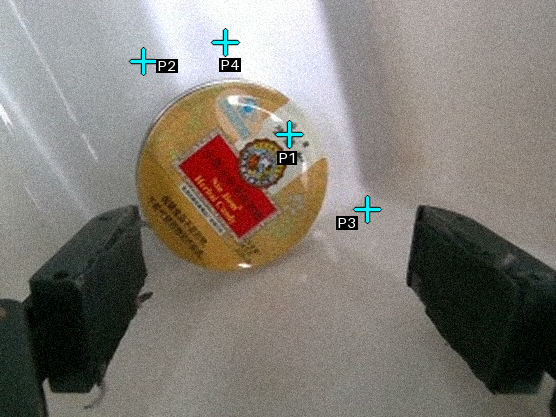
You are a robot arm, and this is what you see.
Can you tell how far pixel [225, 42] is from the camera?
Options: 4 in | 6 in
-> 6 in
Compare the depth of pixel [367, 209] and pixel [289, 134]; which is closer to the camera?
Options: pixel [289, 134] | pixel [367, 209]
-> pixel [289, 134]
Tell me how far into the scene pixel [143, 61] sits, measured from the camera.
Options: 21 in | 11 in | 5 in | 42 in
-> 5 in
